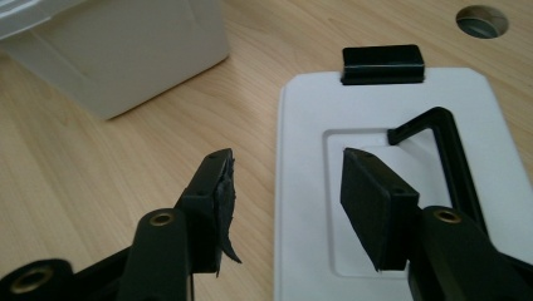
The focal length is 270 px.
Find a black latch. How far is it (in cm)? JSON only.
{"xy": [381, 62], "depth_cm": 23.2}
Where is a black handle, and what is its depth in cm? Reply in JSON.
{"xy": [440, 134], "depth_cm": 15.1}
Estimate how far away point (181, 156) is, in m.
0.26
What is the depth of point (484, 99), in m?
0.22
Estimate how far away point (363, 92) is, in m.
0.23
